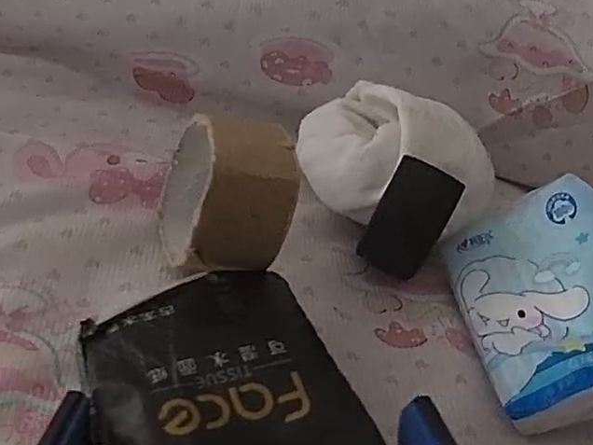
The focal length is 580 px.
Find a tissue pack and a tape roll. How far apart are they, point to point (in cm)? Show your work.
Tissue pack: pixel (560, 298), depth ≈ 15.0 cm
Tape roll: pixel (229, 197), depth ≈ 13.1 cm
Offset in the image plane ≈ 9.9 cm
Depth offset = 15.0 - 13.1 = 1.9 cm
Straight-line distance = sqrt(offset in the image plane^2 + depth offset^2) = sqrt(9.9^2 + 1.9^2) = 10.1 cm
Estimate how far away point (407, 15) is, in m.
0.217
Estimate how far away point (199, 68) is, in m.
0.234
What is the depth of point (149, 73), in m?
0.241
